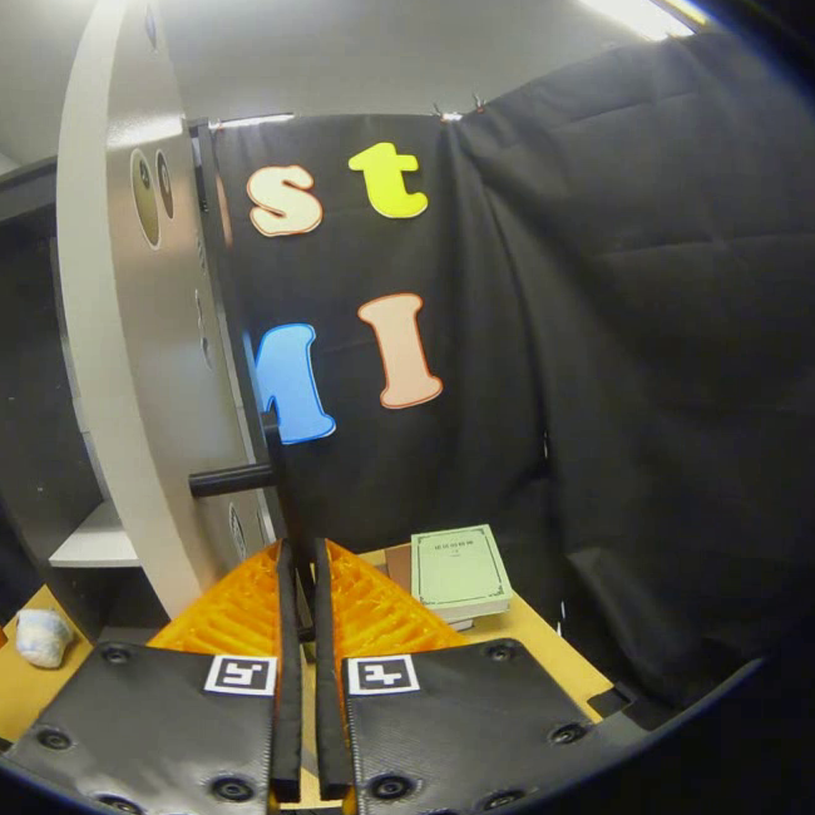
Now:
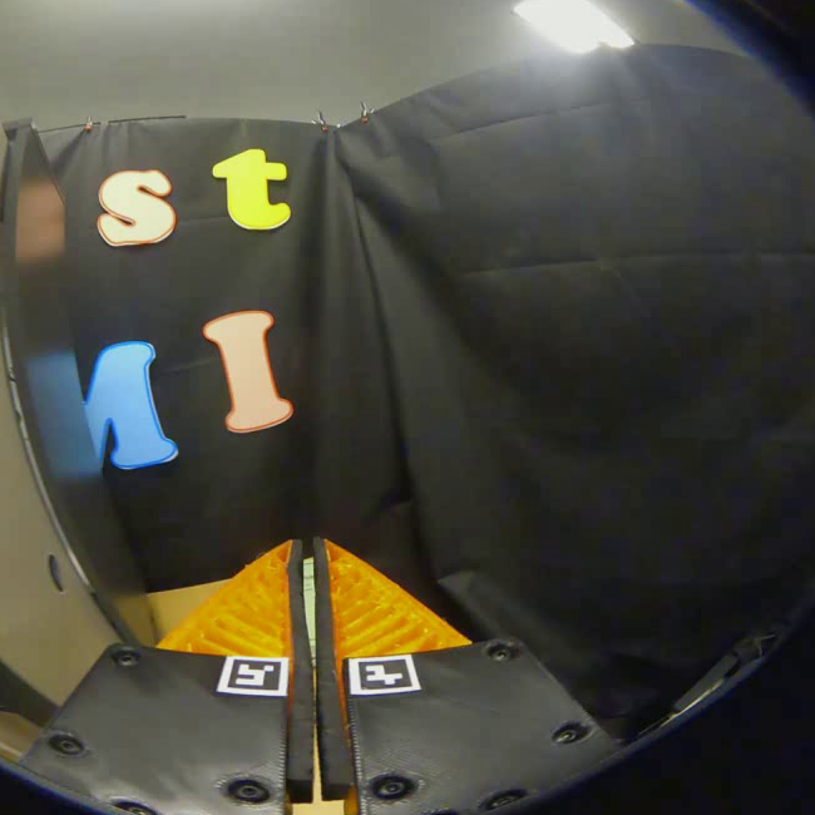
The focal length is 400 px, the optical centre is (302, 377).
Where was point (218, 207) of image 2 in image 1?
[360, 198]
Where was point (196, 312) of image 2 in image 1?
[350, 296]
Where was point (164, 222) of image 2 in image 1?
[312, 213]
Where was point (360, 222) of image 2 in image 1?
[493, 209]
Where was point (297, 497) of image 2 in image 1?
[444, 472]
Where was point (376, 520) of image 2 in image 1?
[514, 497]
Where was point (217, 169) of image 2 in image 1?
[353, 163]
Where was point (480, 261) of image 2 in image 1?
[609, 243]
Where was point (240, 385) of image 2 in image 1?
[393, 364]
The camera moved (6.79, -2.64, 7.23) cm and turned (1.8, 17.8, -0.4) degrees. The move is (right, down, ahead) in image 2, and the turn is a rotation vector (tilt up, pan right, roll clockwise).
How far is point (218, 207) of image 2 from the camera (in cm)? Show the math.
In image 1: (360, 198)
Lens distortion: too large to triangulate
Depth by eye ≈ 93.1 cm
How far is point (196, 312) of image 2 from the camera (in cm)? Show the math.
In image 1: (350, 296)
Lens distortion: too large to triangulate
Depth by eye ≈ 89.8 cm
